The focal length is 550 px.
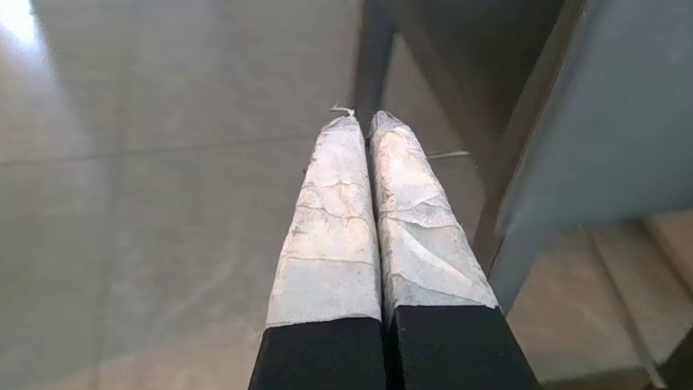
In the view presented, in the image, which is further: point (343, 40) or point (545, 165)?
point (343, 40)

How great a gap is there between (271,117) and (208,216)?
30.2 cm

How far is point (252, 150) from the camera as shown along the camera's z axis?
115.3cm

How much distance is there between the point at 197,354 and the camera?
0.869 metres

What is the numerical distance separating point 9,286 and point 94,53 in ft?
2.173

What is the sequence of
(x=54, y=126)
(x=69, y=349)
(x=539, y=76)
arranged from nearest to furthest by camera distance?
(x=539, y=76), (x=69, y=349), (x=54, y=126)

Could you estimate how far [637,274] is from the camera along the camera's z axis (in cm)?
102.4

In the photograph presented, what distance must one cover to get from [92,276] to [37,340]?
0.433ft

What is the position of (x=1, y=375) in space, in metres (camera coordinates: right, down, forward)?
(-0.528, 0.276, 0.814)

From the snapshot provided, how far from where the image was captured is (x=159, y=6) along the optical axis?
1.472m

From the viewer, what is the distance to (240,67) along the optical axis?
133.3 centimetres

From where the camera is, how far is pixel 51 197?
3.383ft

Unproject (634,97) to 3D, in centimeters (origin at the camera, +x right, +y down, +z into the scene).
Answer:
(17.9, -6.1, 34.4)

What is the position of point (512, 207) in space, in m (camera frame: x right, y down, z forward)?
(0.123, 0.009, 0.412)

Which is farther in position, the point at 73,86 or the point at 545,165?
the point at 73,86

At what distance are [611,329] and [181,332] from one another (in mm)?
717

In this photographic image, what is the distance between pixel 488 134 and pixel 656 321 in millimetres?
726

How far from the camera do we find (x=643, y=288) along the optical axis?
1.007 m

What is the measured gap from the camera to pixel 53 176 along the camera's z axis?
1.063 metres

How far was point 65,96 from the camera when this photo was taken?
1213 millimetres

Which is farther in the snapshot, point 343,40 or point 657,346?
point 343,40

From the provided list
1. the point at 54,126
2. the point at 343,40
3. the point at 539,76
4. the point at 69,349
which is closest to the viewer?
the point at 539,76

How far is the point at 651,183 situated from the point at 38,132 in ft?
3.797
